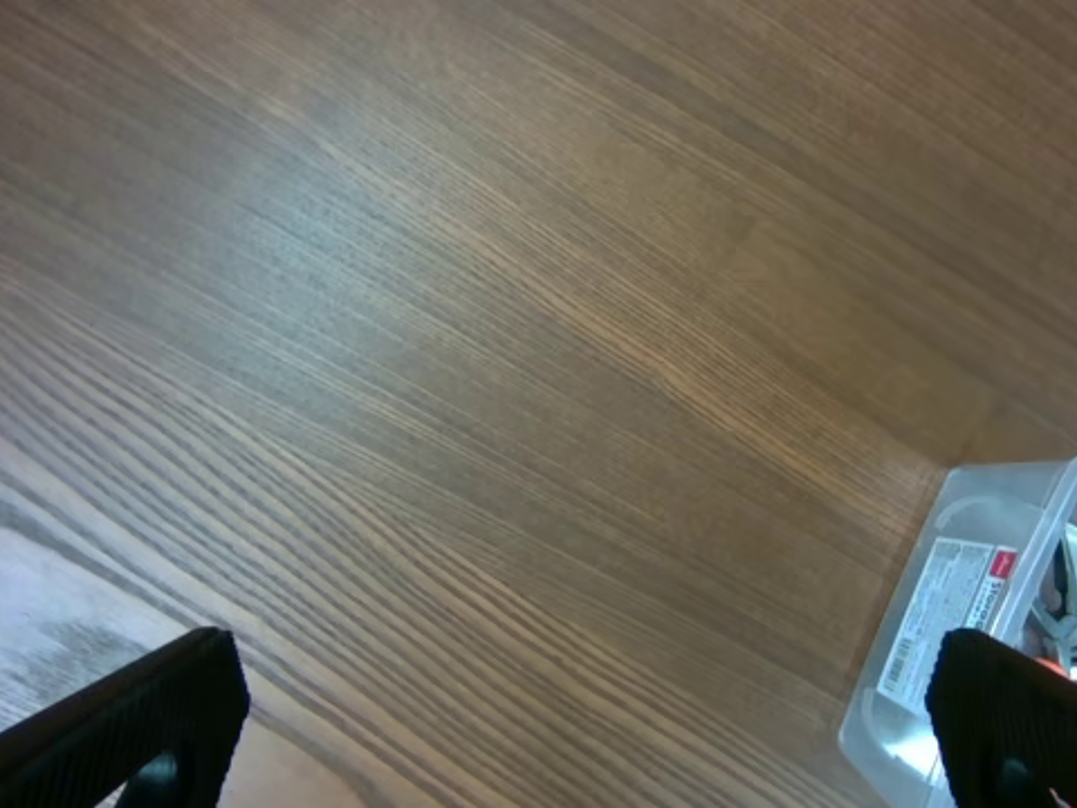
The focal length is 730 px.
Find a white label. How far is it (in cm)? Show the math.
Location: (968, 564)
Edges: (909, 708), (978, 544)
Apparent size = √((978 - 909)² + (708 - 544)²) = 178 px
Physical size ≈ 7.8 cm
Depth = focal length · physical size / apparent size = 730 · 7.8 / 178 = 32.0 cm
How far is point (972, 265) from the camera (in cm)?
39.3
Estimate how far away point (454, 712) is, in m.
0.345
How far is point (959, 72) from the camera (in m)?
0.398
